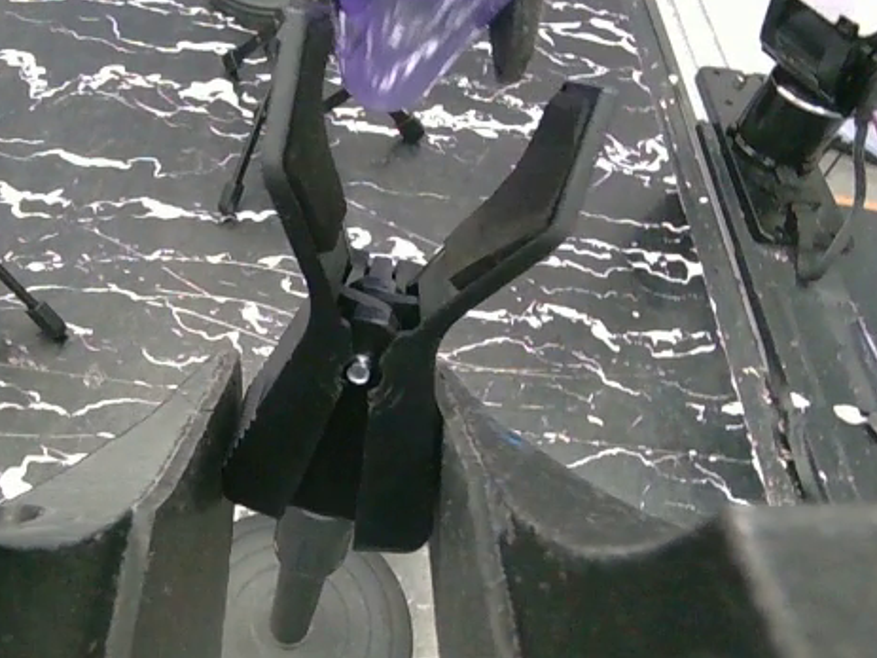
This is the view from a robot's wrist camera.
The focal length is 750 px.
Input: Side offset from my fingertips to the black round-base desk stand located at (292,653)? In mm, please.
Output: left 19 millimeters
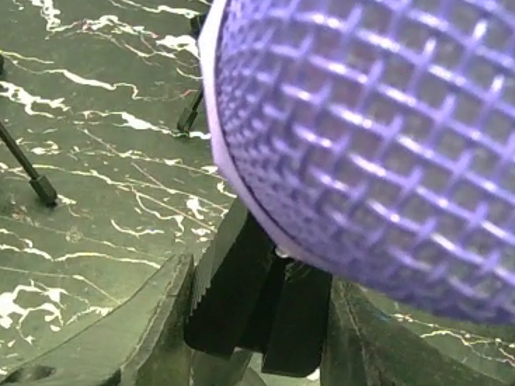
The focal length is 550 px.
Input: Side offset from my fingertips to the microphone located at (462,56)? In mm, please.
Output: right 21 millimeters
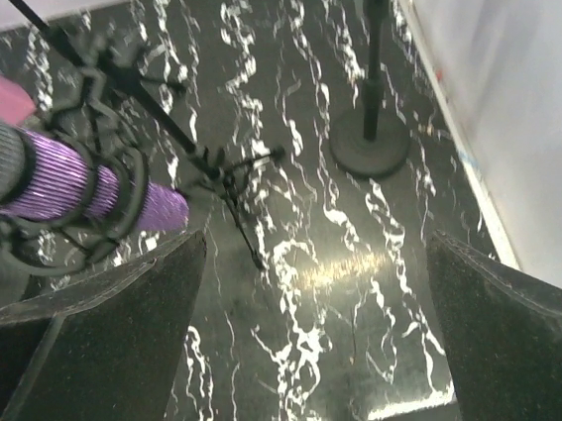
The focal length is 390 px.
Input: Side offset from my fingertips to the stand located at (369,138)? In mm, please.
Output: right 68 millimeters
